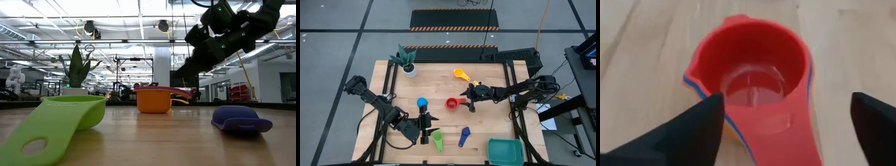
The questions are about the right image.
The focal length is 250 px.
**would 3 in of forward travel leave the gripper short of the red cup at <749, 70>
Return a boolean.**
true

**is the gripper right of the red cup at <749, 70>
Return a boolean.**
true

